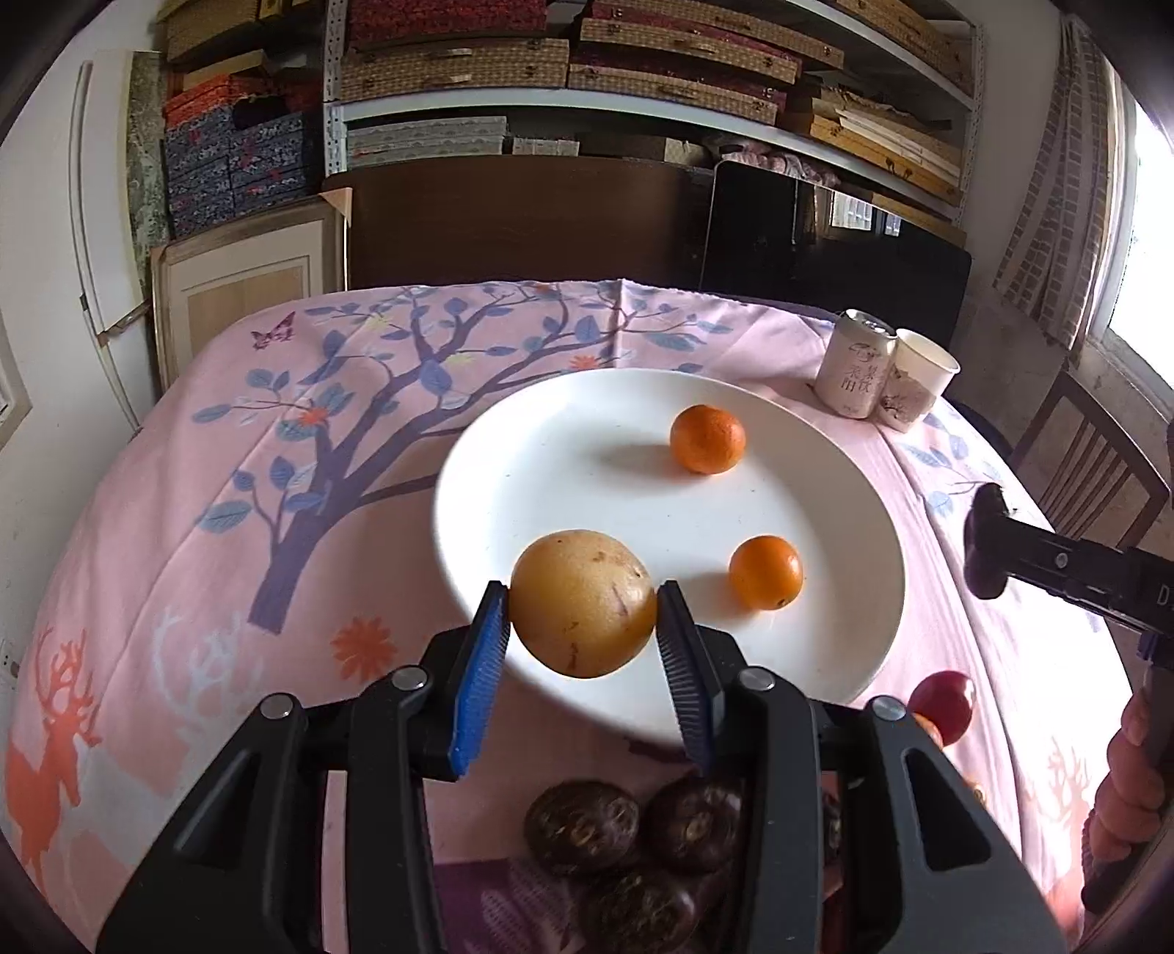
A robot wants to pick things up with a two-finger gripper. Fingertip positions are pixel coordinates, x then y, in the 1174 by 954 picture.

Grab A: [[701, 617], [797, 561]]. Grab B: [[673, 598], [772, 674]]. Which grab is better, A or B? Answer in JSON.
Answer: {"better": "A", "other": "misses"}

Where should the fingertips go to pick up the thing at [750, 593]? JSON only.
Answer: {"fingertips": [[708, 558], [801, 624]]}

